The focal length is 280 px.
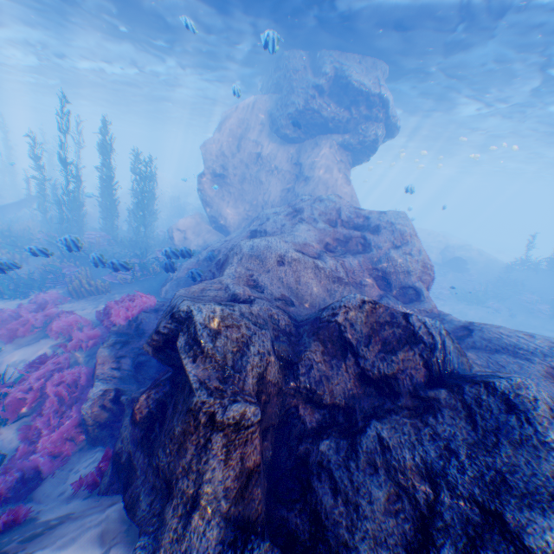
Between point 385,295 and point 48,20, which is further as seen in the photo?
point 48,20

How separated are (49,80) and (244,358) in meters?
39.5

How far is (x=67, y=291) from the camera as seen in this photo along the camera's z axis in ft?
40.6

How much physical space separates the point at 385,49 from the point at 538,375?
15738 millimetres

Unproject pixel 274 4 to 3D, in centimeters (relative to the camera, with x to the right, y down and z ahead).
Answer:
(-9, -1125, 1145)

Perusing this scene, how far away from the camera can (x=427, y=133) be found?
28.6 meters

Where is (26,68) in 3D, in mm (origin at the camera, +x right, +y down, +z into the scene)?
(-22759, -18906, 25156)

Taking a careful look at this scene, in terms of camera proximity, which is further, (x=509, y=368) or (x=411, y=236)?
(x=411, y=236)

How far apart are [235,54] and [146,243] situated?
12513 millimetres

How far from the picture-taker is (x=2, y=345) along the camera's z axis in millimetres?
7875

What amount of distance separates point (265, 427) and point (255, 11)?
16.0m

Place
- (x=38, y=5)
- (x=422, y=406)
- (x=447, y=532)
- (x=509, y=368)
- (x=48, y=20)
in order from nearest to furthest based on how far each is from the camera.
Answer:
(x=447, y=532) → (x=422, y=406) → (x=509, y=368) → (x=38, y=5) → (x=48, y=20)

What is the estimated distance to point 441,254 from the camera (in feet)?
83.8

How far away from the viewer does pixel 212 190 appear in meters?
16.4

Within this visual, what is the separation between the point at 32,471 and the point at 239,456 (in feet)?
15.6

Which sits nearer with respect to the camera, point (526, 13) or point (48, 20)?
point (526, 13)

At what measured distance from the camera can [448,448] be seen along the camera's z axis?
298cm

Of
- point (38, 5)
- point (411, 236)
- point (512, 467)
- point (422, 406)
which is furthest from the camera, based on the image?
point (38, 5)

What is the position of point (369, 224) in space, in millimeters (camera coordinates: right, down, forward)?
(3482, -1978, 10461)

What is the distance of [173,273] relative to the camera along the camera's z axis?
11.9 m

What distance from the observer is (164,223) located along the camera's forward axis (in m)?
28.8

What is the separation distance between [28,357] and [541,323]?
26050 mm

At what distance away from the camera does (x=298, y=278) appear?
7.02 m
